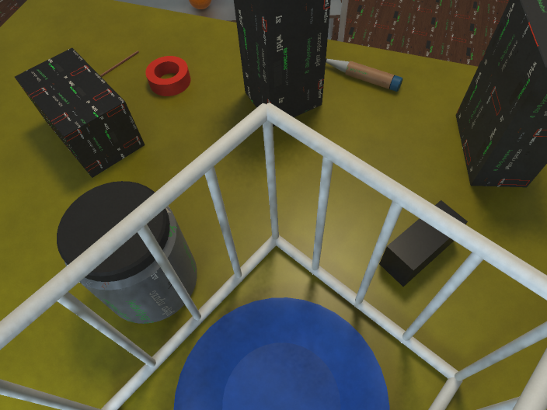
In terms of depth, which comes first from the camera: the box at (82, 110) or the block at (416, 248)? The nearer one is the block.
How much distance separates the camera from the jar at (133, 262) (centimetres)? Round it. That's 31 centimetres.
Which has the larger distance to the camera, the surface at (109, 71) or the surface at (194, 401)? The surface at (109, 71).
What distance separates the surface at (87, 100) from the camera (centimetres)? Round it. 45 centimetres or so.
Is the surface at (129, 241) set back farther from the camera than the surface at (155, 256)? yes
